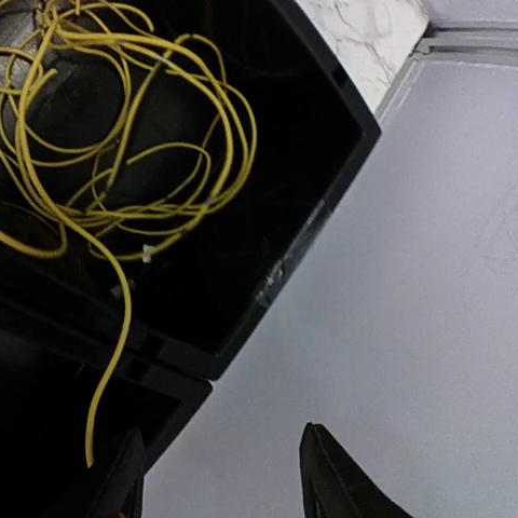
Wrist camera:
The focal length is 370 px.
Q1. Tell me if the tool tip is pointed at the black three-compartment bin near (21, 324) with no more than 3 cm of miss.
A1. no

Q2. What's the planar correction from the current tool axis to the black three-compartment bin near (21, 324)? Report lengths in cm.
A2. left: 5 cm, up: 3 cm

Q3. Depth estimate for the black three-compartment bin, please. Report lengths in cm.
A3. 9 cm

